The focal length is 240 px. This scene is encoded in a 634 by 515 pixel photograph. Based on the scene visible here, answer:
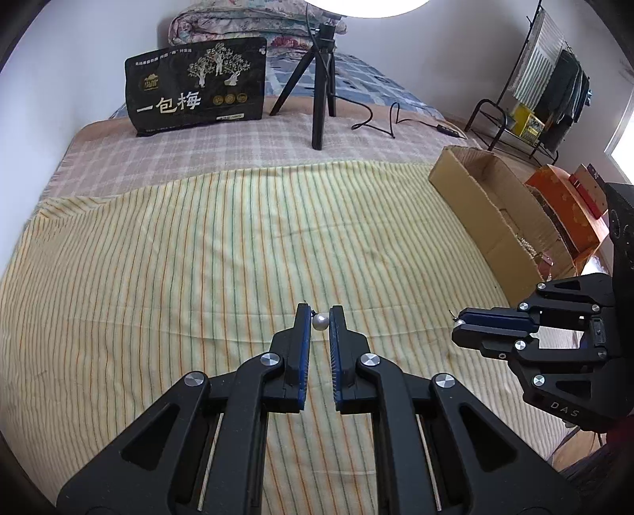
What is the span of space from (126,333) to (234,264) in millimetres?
114

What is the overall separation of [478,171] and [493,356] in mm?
377

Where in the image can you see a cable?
(372,115)

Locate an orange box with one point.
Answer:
(564, 197)

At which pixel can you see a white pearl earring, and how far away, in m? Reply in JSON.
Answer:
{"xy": [321, 323], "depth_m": 0.113}

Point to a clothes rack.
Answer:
[547, 80]

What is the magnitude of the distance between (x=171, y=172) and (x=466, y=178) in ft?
1.216

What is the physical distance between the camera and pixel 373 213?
27.0cm

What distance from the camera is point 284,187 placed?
0.880ft

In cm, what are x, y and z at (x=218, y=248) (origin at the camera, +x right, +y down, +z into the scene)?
(-8.9, -0.2, 20.6)

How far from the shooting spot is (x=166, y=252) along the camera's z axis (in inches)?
7.57

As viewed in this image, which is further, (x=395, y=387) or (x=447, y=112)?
(x=447, y=112)

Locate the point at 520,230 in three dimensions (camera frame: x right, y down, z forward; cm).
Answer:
(35.4, -3.4, 31.9)

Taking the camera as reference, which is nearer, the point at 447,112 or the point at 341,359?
the point at 341,359

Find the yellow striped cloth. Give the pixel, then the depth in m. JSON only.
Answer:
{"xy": [237, 245], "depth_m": 0.212}

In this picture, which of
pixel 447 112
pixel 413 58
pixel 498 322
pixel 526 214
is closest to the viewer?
pixel 498 322

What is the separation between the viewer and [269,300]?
189mm

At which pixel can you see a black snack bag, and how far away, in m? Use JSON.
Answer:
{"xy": [195, 86], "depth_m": 0.280}

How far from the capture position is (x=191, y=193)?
0.238 meters

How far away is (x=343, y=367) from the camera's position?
78mm

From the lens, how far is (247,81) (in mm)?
307

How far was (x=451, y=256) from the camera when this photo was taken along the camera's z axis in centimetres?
25.2

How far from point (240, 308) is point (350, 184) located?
0.194m
